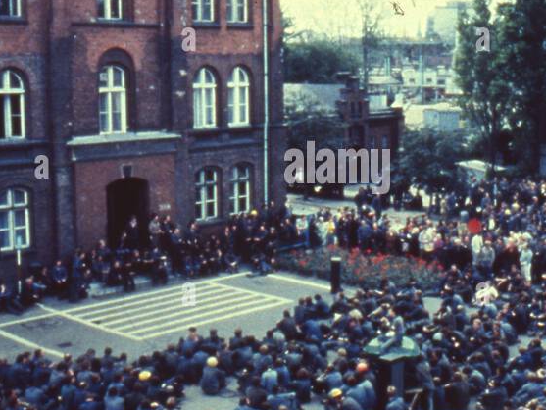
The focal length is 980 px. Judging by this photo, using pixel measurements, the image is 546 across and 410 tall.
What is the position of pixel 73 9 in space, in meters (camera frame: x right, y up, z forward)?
(-6.77, 6.65, 33.86)

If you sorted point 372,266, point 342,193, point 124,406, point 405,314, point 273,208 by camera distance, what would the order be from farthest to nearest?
point 342,193 → point 273,208 → point 372,266 → point 405,314 → point 124,406

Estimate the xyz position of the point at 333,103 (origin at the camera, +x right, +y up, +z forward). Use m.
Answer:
(4.06, 6.75, 65.06)

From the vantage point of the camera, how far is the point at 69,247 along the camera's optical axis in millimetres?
34179

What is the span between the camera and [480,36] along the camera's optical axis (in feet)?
158

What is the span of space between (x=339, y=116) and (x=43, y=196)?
1064 inches

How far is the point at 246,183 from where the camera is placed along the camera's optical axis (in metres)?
40.1

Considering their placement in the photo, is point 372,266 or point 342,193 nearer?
point 372,266

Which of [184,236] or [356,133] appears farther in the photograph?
[356,133]

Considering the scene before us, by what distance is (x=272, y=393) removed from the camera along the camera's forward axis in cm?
2037

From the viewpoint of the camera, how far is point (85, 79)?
34.4 meters

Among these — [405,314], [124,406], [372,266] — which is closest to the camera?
[124,406]

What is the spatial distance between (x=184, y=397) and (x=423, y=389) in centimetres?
544

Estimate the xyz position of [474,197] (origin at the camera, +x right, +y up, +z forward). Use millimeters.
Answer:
(9119, 332, 43687)

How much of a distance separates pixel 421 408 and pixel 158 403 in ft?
17.8

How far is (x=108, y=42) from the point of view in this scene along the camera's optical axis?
34.9 meters

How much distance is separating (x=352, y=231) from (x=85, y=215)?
9.91 meters

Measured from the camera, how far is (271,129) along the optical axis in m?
40.6

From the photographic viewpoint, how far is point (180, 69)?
36979 millimetres

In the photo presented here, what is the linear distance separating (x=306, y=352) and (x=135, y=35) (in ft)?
56.5

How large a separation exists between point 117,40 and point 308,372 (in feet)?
58.0

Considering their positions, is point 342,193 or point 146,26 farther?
point 342,193

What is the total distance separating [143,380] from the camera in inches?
791
